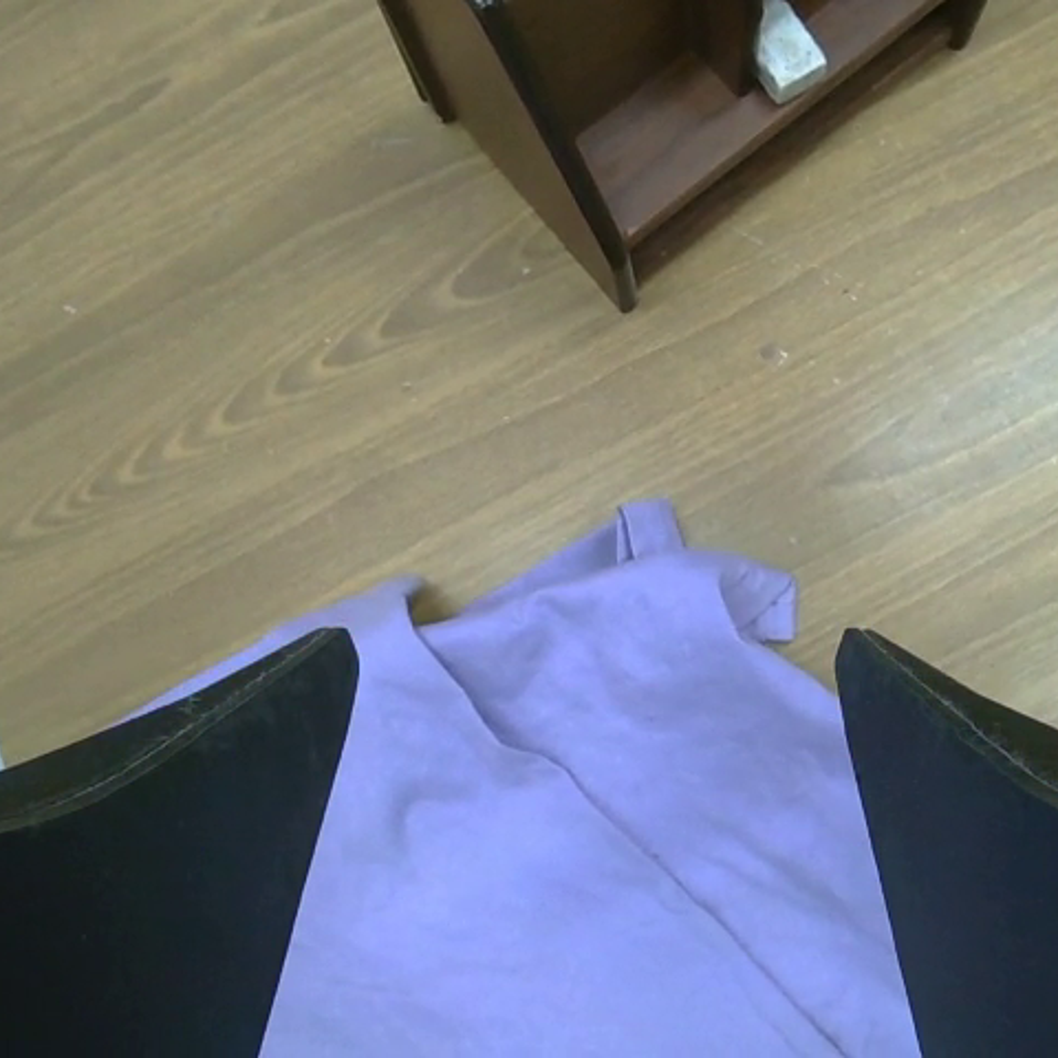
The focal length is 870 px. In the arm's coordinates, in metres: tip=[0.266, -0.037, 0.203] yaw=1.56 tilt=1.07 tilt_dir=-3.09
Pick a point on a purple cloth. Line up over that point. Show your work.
Purple cloth: pixel (591, 847)
Spot straight below the gripper: (660, 679)
Offset right in the image ~ -0.026 m
Offset up in the image ~ -0.059 m
Image right, in the arm's axes = (cos(yaw), sin(yaw)) = (cos(1.56), sin(1.56)) = (0.011, 1.000)
Image up, in the arm's axes = (-sin(yaw), cos(yaw)) = (-1.000, 0.011)
Move = offset right * image right + offset up * image up = -0.026 * (0.011, 1.000) + (-0.059) * (-1.000, 0.011) = (0.059, -0.027) m
New position = tip + move = (0.266, -0.037) + (0.059, -0.027) = (0.325, -0.064) m
Length of the move = sqrt(0.059**2 + (-0.027)**2) = 0.065 m
Already lined up (within 0.02 m)? 0.065 >= 0.02, so no
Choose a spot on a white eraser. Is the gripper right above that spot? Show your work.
White eraser: pixel (792, 67)
Spot straight below the gripper: (660, 679)
Offset right in the image ~ 0.052 m
Offset up in the image ~ 0.212 m
Image right, in the arm's axes = (cos(yaw), sin(yaw)) = (cos(1.56), sin(1.56)) = (0.011, 1.000)
Image up, in the arm's axes = (-sin(yaw), cos(yaw)) = (-1.000, 0.011)
Move = offset right * image right + offset up * image up = 0.052 * (0.011, 1.000) + 0.212 * (-1.000, 0.011) = (-0.211, 0.054) m
New position = tip + move = (0.266, -0.037) + (-0.211, 0.054) = (0.055, 0.017) m
Length of the move = sqrt((-0.211)**2 + 0.054**2) = 0.218 m
Lined up (within 0.02 m)? 0.218 >= 0.02, so no
